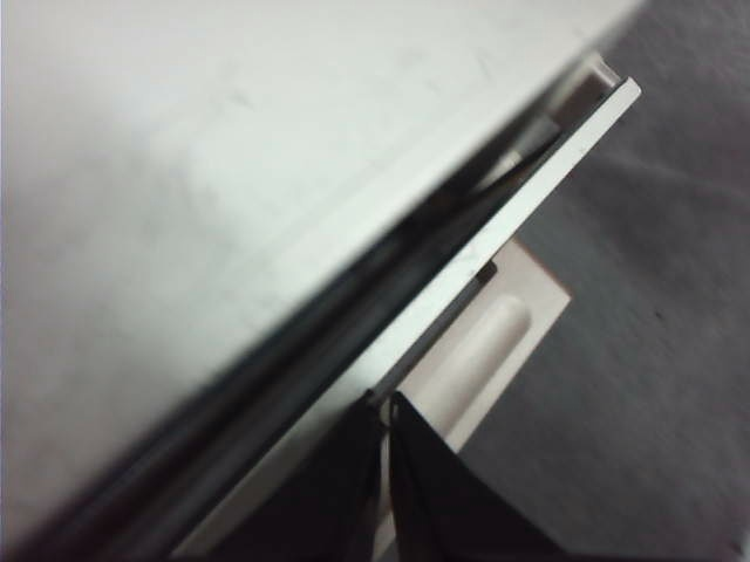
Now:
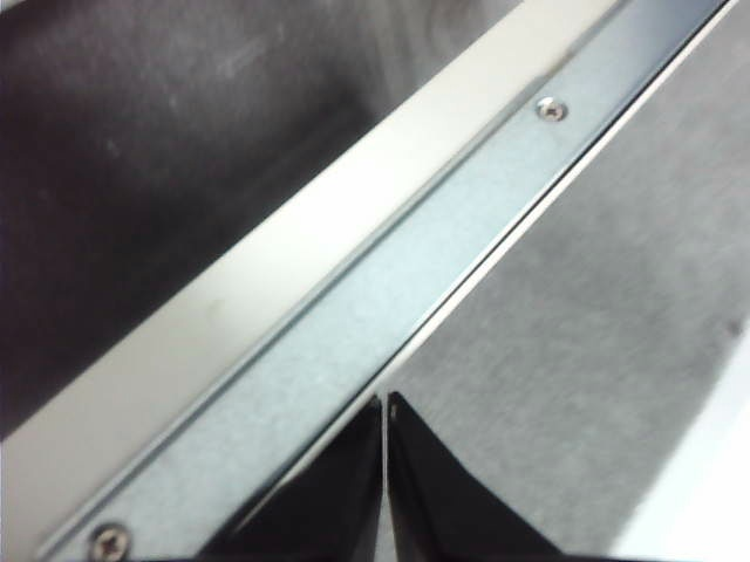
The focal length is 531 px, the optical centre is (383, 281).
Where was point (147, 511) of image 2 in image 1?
out of view
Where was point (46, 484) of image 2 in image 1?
out of view
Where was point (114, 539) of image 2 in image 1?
out of view
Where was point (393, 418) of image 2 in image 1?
on the gripper
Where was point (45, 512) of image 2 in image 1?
out of view
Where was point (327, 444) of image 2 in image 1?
on the gripper
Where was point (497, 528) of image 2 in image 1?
on the gripper
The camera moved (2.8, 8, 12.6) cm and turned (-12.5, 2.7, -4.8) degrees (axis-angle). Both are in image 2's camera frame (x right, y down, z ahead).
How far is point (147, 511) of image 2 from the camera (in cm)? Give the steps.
Match in image 1: out of view, so can't triangulate
Estimated depth ≈ 9.2 cm
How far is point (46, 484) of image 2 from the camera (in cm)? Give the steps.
Match in image 1: out of view, so can't triangulate
Estimated depth ≈ 9.6 cm
